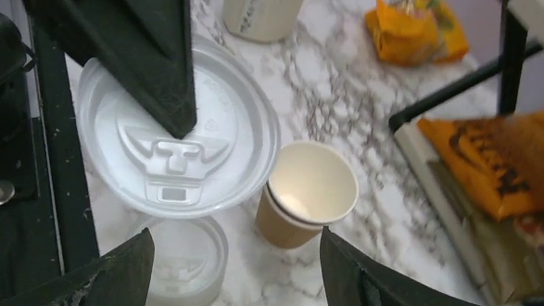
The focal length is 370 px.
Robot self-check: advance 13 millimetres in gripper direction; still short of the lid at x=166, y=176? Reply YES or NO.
YES

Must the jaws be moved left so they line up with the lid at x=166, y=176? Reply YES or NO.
YES

